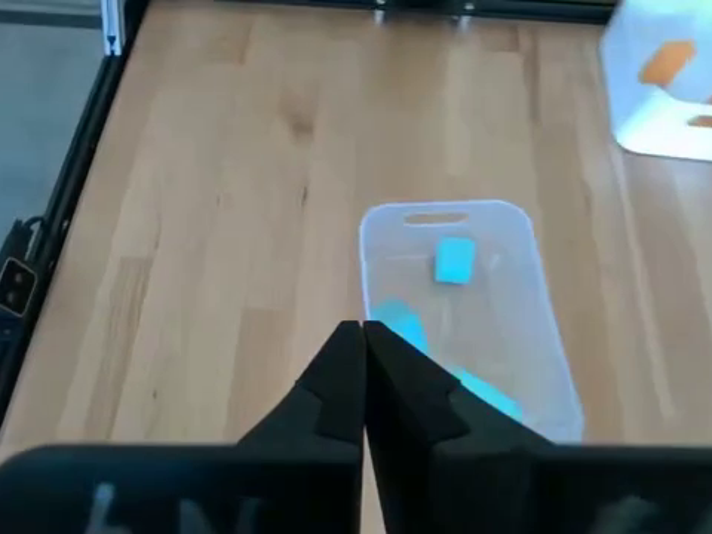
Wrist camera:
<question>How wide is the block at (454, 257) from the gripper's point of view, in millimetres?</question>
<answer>I'd estimate 35 millimetres.</answer>
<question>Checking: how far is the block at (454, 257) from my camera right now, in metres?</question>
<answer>Roughly 0.436 metres.</answer>
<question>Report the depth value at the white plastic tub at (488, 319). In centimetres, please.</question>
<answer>Depth: 44.0 centimetres.</answer>
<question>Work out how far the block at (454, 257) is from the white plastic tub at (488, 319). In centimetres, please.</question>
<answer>My estimate is 6.6 centimetres.</answer>
